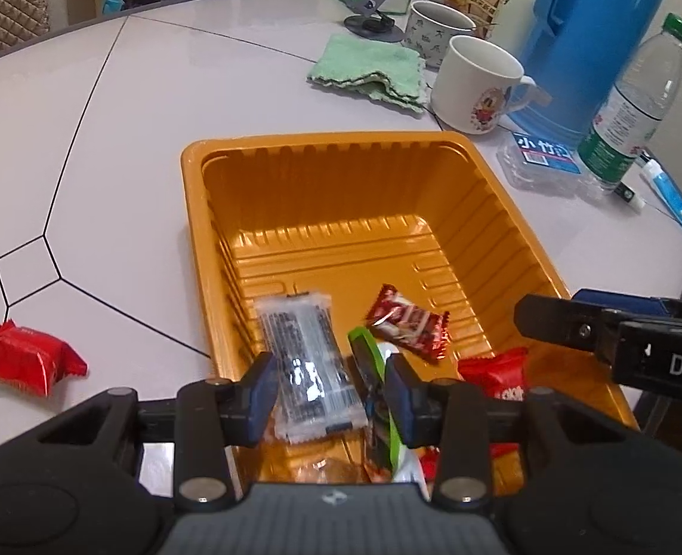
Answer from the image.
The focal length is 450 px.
camera-to-surface at (390, 89) distance: 0.435 m
sensor-to-pale counter @ (65, 127) distance: 0.341 m
the surface at (552, 409) or the red snack packet @ (25, 358) farther away: The red snack packet @ (25, 358)
viewer distance to the surface at (355, 466): 0.233 m
the surface at (557, 55) depth (from camera): 0.411 m
